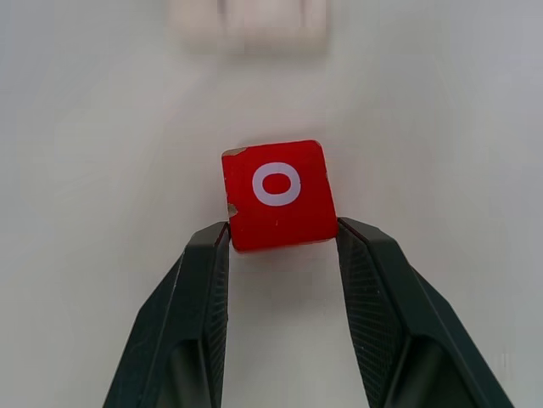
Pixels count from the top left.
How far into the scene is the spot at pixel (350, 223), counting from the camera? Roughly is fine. Its depth is about 96 mm.
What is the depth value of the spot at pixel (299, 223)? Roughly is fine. The camera is 97 mm from the spot at pixel (299, 223).
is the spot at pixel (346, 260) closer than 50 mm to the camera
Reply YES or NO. NO
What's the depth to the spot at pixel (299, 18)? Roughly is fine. Looks like 125 mm.
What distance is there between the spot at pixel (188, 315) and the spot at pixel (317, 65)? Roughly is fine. Roughly 103 mm.
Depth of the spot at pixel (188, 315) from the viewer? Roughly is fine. Close to 61 mm.
